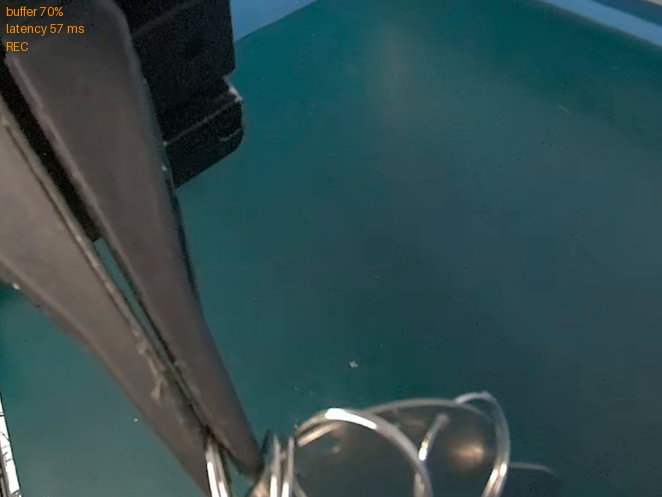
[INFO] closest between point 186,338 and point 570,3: Point 186,338
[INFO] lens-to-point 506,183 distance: 54.6 centimeters
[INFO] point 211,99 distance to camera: 14.1 centimeters
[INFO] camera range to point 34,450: 39.8 centimeters
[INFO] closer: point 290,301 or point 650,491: Point 650,491
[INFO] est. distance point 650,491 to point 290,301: 26.6 centimeters
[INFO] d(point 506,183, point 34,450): 45.4 centimeters
